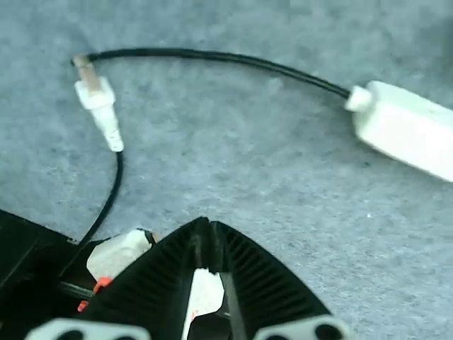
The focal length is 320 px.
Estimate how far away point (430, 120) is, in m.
0.128
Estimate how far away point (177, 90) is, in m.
0.159
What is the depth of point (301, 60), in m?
0.143
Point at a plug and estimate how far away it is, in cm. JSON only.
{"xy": [409, 127], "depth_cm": 12.8}
